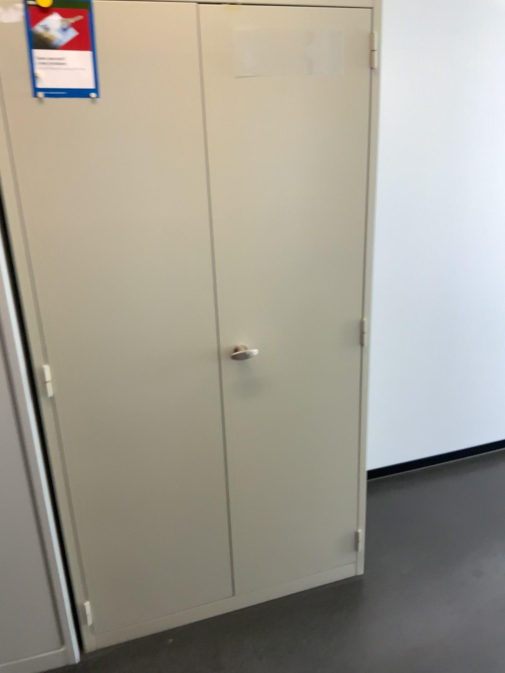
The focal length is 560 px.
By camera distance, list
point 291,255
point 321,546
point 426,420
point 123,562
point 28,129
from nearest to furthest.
point 28,129, point 291,255, point 123,562, point 321,546, point 426,420

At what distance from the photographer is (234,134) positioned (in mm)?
1474

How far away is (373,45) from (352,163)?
316 mm

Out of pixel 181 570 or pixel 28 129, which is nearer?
pixel 28 129

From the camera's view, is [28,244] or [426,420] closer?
[28,244]

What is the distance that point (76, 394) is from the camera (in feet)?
5.10

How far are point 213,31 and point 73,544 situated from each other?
1478 millimetres

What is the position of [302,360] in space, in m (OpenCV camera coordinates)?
(0.16, 0.10, 1.75)

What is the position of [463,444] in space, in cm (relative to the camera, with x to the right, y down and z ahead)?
(104, 57, 278)

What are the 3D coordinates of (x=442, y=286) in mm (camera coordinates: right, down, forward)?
(826, -185, 2449)

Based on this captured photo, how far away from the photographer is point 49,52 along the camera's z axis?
129cm

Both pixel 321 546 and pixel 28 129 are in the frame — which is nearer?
pixel 28 129

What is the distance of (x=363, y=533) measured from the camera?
2234mm

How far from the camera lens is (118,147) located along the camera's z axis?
1.39 m

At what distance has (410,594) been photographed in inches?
78.2

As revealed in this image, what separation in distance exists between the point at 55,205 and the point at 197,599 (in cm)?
136

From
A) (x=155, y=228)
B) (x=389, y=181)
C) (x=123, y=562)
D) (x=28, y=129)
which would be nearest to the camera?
(x=28, y=129)

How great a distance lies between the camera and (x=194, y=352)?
163 cm

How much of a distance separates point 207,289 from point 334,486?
84cm

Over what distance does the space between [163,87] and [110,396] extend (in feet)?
2.73

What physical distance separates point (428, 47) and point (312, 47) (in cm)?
86

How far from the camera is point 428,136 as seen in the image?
87.0 inches

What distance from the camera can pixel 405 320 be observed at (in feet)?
8.02
